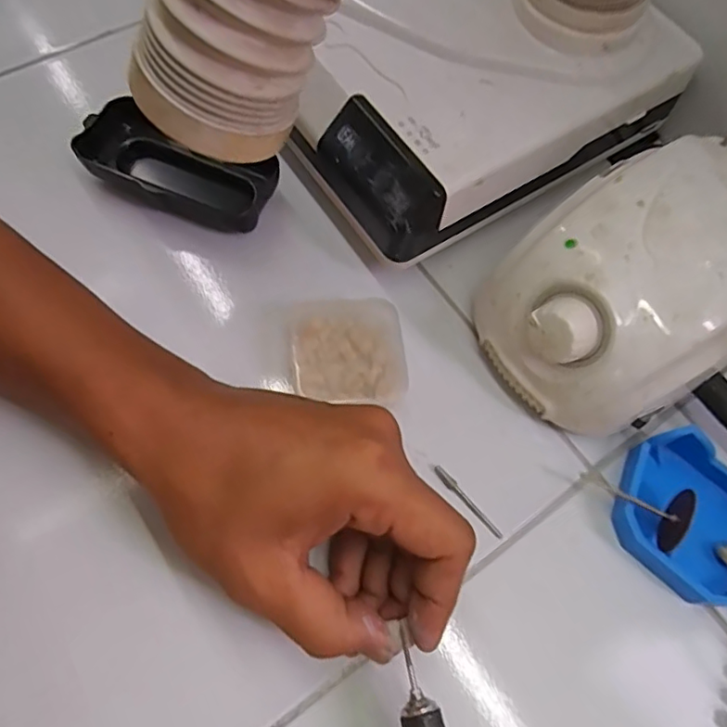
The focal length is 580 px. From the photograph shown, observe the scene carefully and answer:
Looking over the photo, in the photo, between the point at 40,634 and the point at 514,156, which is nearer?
the point at 40,634

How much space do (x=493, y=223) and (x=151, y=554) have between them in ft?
0.806

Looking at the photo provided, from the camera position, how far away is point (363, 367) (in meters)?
0.289

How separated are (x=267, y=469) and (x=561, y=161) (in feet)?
0.751

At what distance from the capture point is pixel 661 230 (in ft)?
0.817

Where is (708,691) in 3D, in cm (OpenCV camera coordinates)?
(15.1, 14.3, 25.1)

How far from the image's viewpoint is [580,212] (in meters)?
0.263

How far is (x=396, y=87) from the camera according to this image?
28.9 centimetres

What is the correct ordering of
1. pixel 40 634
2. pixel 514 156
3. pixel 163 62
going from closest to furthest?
pixel 163 62, pixel 40 634, pixel 514 156

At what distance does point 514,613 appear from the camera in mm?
264

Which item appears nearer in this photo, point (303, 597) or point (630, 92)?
point (303, 597)

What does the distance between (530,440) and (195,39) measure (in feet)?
0.748

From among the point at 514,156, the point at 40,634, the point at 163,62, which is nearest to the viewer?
the point at 163,62

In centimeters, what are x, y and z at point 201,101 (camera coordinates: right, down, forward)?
(-5.6, -9.1, 20.0)

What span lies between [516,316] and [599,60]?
146 millimetres

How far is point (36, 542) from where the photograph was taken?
25.9 cm

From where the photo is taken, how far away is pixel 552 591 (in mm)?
269

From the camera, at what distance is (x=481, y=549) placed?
26.8 cm

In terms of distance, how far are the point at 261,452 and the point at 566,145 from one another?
0.222m

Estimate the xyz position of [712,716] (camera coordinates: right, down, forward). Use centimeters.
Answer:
(14.9, 15.1, 24.6)

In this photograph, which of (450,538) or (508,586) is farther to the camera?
(508,586)

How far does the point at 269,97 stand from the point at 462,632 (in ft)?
0.768

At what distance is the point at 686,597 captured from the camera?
10.46 inches
